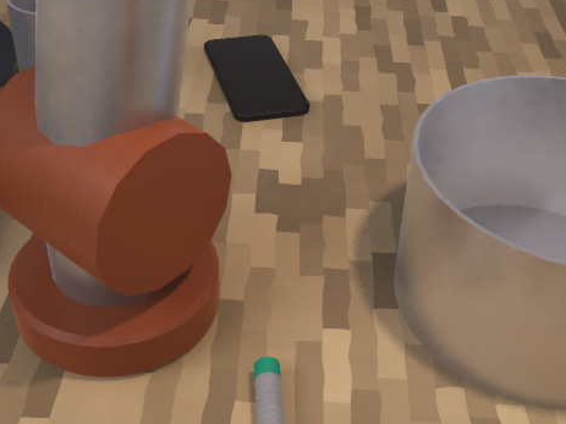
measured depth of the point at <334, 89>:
29.8 inches
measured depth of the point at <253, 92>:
28.8 inches
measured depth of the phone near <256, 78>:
29.6 inches
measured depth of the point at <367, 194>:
25.1 inches
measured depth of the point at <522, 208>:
24.6 inches
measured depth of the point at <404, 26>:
34.0 inches
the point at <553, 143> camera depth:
23.2 inches
